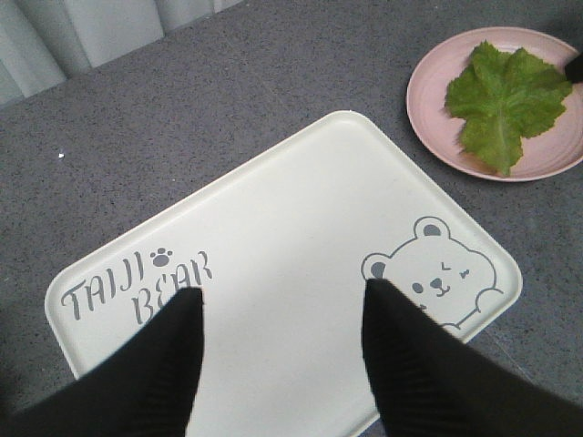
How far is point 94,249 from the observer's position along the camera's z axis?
446 mm

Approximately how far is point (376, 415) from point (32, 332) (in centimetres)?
31.0

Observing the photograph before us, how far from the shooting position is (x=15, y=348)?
1.322 feet

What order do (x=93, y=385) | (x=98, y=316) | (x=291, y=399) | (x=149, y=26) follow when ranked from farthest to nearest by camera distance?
(x=149, y=26) > (x=98, y=316) > (x=291, y=399) > (x=93, y=385)

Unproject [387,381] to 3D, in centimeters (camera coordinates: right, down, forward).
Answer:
(2.3, 4.0, 10.0)

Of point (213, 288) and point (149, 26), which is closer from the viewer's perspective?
point (213, 288)

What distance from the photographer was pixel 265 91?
548 millimetres

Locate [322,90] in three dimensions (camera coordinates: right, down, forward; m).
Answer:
(0.051, -0.132, 0.548)

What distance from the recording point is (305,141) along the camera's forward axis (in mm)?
503

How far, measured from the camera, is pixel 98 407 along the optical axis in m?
0.065

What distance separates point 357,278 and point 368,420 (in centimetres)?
12.0

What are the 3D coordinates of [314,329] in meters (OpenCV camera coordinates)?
(0.030, 0.117, 0.405)

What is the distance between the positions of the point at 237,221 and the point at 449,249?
211 mm

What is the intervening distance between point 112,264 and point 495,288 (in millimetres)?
362

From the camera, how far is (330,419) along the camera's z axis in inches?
14.57

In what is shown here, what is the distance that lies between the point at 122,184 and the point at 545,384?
17.43 inches

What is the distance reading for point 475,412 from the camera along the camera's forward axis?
2.46 inches

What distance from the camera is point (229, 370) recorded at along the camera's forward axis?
389 millimetres

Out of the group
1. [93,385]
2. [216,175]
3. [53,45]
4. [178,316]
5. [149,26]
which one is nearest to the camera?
[93,385]

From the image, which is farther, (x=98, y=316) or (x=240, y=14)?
(x=240, y=14)

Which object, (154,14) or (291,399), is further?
(154,14)

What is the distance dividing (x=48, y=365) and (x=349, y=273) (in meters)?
0.280

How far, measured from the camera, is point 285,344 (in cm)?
39.9
